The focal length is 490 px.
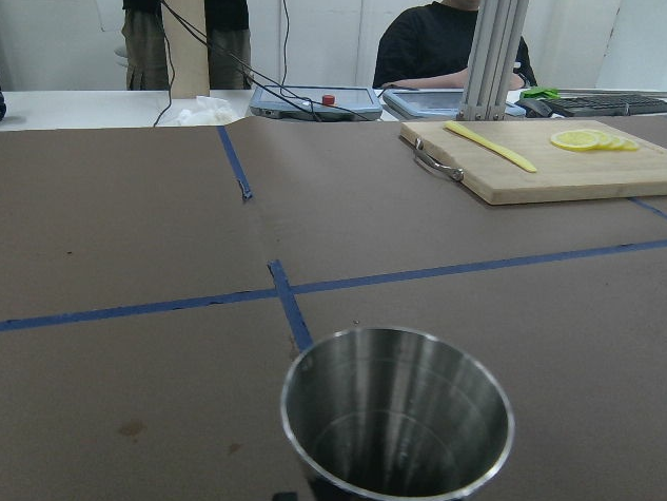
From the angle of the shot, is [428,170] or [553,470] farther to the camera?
[428,170]

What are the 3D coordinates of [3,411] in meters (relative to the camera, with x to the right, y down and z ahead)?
(-0.160, 0.078, 0.236)

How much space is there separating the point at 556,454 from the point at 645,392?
8.1 centimetres

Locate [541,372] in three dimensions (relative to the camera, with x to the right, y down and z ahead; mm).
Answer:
(120, 71, 284)

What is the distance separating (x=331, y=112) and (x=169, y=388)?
89.7cm

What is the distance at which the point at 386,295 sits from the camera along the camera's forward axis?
34.3cm

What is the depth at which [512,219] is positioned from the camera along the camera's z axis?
1.523 feet

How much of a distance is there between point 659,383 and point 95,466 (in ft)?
0.990

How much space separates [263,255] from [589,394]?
237mm

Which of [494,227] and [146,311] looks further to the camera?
[494,227]

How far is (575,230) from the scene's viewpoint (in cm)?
45.2

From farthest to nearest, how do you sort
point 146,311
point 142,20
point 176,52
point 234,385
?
point 142,20 → point 176,52 → point 146,311 → point 234,385

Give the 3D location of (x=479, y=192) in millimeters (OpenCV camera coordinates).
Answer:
(148, -59, 497)

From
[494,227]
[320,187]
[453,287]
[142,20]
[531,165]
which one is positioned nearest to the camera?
[453,287]

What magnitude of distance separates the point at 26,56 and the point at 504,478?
8.109 feet

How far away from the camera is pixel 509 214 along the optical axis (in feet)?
1.552

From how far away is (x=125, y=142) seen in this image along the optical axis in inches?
23.00

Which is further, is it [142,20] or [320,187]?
[142,20]

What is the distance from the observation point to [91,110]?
105.2cm

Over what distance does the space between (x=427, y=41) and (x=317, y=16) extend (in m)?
1.112

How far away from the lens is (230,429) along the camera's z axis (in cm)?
23.6

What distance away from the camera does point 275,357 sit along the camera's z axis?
28.2 cm

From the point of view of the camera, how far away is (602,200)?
51.6 centimetres
